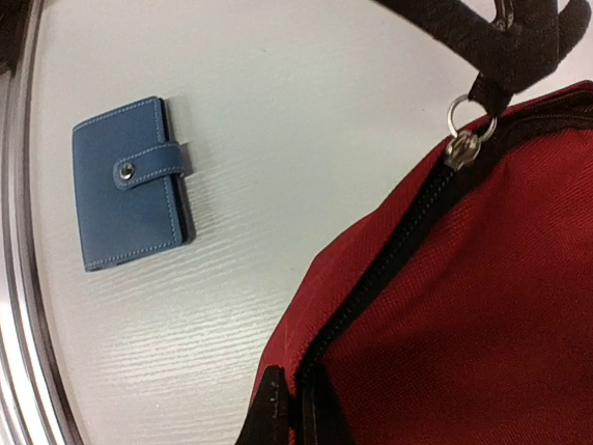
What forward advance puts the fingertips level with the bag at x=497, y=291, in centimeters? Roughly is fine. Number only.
5
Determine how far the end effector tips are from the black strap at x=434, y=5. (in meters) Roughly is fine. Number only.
0.10
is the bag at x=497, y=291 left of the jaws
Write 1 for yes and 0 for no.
0
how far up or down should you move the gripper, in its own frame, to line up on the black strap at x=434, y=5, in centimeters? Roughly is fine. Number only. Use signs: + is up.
9
